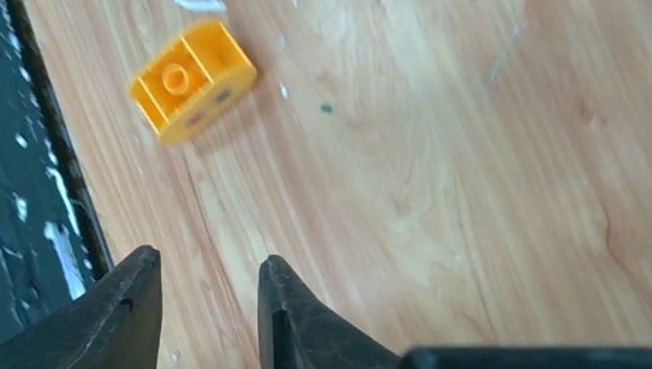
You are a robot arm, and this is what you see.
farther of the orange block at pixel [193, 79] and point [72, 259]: point [72, 259]
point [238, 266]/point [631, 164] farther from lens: point [238, 266]
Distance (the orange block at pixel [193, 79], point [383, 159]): 0.10 meters
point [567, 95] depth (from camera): 0.29 meters
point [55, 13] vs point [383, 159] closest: point [383, 159]
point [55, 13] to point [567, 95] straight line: 0.29 meters
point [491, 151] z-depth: 0.30 meters
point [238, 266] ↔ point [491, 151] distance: 0.14 meters
